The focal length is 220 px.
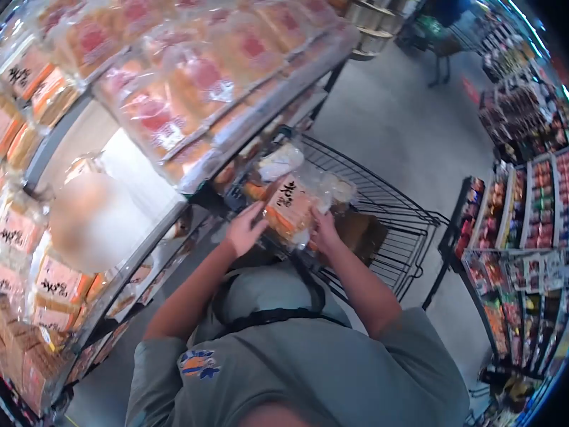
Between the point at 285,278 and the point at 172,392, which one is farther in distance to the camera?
the point at 285,278

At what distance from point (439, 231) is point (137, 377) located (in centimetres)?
226.5

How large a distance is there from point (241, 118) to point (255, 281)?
41.1 cm

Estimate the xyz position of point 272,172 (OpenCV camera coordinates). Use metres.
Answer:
(-0.041, -0.139, 0.734)

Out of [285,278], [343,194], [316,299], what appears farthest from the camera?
[343,194]

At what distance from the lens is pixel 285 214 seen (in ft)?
2.163

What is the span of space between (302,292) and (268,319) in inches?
4.28

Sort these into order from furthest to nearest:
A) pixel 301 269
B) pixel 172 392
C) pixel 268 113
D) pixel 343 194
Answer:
pixel 343 194
pixel 268 113
pixel 301 269
pixel 172 392

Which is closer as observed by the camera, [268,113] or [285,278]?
[285,278]

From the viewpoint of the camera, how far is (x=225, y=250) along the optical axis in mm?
467

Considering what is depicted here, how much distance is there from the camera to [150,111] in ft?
1.161

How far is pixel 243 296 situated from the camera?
1.272ft

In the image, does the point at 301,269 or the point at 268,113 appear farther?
the point at 268,113

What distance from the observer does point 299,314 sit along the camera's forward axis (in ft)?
1.151

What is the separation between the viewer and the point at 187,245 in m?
1.092

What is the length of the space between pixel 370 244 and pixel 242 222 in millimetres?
581

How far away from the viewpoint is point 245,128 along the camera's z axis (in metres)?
0.587

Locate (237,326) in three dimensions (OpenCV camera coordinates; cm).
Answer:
(-7.6, 19.0, 32.6)

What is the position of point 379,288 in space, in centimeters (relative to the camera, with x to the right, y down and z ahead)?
(20.7, 16.0, 42.0)

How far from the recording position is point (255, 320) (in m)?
0.327

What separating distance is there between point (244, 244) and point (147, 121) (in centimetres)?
35.0

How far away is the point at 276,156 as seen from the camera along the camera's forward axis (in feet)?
2.435

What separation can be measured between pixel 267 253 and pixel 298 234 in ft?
3.062
